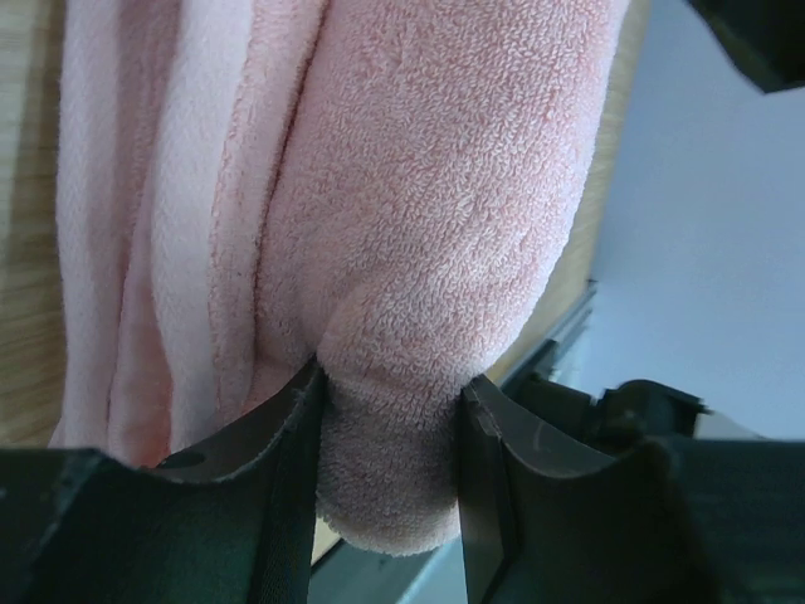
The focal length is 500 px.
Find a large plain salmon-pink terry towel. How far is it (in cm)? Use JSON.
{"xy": [342, 181], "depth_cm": 11.6}
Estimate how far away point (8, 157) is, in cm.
9.5
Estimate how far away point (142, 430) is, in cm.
13.1
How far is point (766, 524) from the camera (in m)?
0.031
